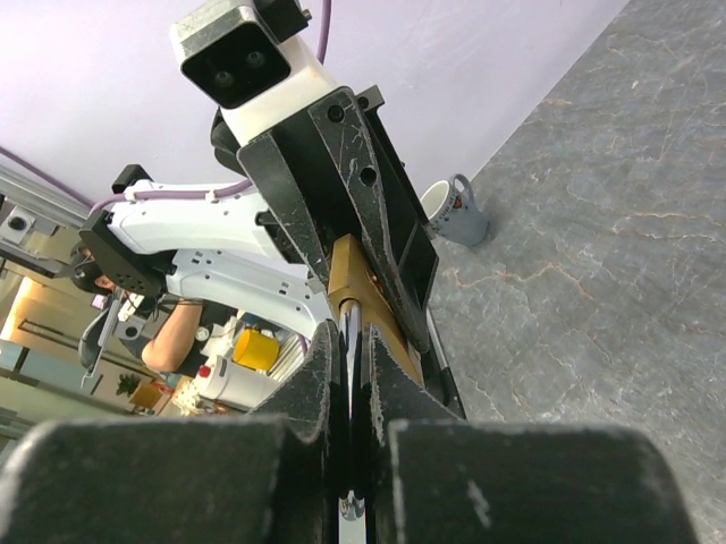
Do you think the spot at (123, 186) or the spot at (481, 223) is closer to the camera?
spot at (123, 186)
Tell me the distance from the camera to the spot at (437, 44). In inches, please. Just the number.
26.7
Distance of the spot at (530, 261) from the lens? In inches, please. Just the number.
20.5
